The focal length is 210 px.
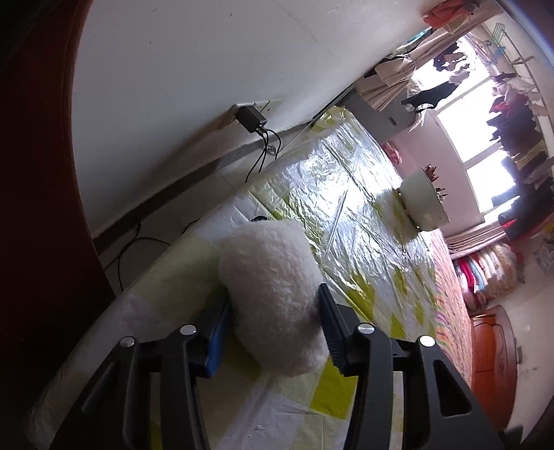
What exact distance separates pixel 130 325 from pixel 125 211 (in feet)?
1.43

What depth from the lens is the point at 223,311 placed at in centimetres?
9.0

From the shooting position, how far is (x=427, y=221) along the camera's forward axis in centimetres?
53.3

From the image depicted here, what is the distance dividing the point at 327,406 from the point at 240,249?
15.1 centimetres

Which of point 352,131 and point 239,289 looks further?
point 352,131

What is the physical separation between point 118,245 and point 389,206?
2.260 ft

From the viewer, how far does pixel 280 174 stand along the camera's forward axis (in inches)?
8.41

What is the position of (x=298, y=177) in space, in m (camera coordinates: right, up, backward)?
(0.025, 0.065, -0.233)

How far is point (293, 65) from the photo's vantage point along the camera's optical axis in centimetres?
40.4

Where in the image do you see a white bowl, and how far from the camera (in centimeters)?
[424,204], 49.9 centimeters

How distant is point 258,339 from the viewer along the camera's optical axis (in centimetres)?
9.7

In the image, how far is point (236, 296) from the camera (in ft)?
0.33

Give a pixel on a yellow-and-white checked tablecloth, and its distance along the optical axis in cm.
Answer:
(350, 391), 15.2 cm

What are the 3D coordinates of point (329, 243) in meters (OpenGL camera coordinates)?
(0.055, -0.008, -0.220)

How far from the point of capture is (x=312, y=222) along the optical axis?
21.5 cm

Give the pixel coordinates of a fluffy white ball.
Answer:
[274, 298]

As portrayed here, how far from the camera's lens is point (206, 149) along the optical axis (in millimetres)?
519

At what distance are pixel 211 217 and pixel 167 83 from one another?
0.22 metres

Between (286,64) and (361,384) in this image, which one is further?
(286,64)

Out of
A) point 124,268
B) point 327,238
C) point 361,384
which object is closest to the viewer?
point 361,384

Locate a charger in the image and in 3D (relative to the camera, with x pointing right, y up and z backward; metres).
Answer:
[252, 118], at (-0.059, 0.277, -0.447)
